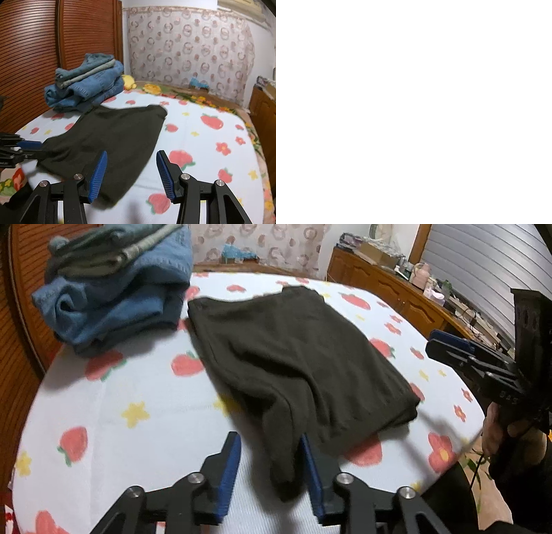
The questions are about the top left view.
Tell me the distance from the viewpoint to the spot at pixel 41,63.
~75.3 centimetres
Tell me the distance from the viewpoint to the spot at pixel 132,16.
~213.1 centimetres
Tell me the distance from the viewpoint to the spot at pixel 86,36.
~112.0 centimetres
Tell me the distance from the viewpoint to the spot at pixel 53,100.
~36.7 centimetres
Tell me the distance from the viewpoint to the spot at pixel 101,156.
~10.2 centimetres
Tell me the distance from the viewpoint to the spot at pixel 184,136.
~29.2 centimetres
